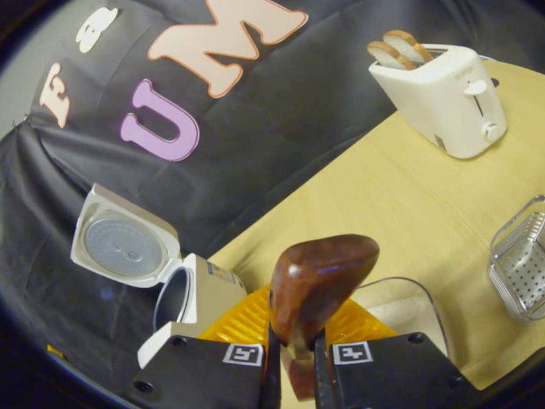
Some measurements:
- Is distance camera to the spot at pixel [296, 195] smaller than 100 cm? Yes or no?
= Yes.
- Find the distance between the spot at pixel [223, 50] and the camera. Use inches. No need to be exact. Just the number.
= 18
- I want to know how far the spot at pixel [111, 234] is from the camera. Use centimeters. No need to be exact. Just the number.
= 37
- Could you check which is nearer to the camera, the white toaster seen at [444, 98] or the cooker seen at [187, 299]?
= white toaster
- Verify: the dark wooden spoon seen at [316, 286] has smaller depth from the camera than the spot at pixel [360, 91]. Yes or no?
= Yes.
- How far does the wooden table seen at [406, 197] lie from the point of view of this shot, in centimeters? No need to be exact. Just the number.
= 31
